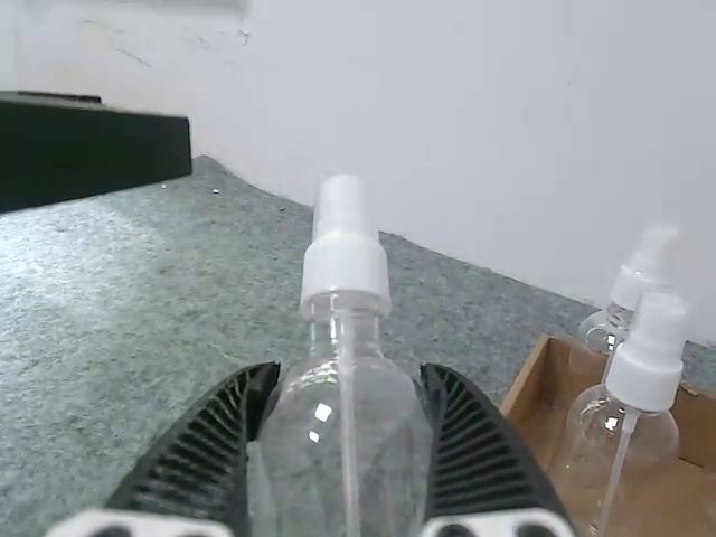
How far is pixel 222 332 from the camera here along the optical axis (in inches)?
14.75

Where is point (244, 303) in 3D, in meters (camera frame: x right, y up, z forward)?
(-0.102, -0.028, 0.411)

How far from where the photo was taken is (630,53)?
370 millimetres

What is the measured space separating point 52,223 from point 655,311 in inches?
21.93

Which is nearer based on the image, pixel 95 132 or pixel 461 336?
pixel 95 132

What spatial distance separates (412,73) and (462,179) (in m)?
0.110

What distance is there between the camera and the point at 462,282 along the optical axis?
467mm

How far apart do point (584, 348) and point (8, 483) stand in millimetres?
300

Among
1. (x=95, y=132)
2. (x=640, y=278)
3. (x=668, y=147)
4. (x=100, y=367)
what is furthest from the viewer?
(x=668, y=147)

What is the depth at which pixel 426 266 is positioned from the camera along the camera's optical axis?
19.26 inches

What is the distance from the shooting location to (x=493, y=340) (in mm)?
389

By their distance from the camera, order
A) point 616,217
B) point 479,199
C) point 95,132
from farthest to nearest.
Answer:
point 479,199 > point 616,217 > point 95,132

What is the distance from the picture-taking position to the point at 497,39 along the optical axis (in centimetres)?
42.2

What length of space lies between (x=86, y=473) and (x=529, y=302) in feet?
1.143

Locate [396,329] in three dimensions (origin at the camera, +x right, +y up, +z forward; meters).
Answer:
(0.021, -0.047, 0.392)

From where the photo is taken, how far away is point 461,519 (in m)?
0.077

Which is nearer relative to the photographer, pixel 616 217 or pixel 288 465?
pixel 288 465

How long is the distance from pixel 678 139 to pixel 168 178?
36.7cm

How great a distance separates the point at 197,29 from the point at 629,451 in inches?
25.65

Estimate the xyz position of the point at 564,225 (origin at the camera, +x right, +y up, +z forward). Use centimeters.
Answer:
(16.8, 3.8, 43.8)

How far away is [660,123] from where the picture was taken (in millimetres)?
373

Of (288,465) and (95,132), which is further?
(95,132)

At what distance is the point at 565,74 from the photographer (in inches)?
15.74
